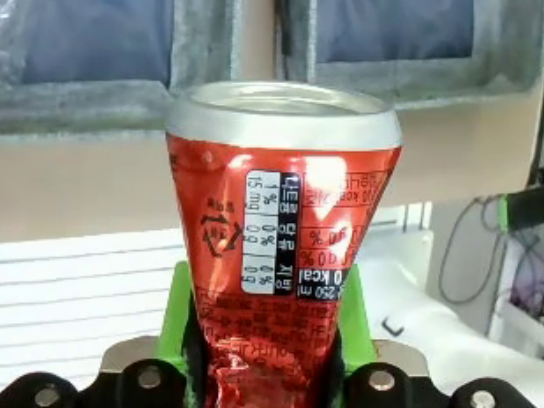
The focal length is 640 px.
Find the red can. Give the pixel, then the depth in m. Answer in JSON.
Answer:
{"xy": [279, 225], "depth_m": 0.109}

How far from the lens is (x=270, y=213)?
0.354 ft

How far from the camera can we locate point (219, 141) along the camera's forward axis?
4.14 inches

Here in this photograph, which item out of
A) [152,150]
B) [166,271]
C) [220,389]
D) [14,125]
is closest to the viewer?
[220,389]

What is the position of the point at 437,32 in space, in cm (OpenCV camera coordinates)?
(18.2, -18.4, 66.5)

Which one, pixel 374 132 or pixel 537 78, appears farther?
pixel 537 78

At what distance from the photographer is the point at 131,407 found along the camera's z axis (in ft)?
0.321

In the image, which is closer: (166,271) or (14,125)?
(14,125)

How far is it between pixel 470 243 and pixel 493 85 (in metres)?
1.458

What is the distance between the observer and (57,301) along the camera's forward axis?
0.765m

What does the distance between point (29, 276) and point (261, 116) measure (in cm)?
70.9

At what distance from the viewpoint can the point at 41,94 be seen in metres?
0.534

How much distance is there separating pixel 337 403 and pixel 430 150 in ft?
2.093

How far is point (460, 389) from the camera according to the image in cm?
10.7

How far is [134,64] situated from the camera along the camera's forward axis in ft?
1.829

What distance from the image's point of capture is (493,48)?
27.10 inches

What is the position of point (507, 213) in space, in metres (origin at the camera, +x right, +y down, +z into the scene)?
(0.145, 0.008, 0.375)

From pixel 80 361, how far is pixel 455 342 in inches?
18.71
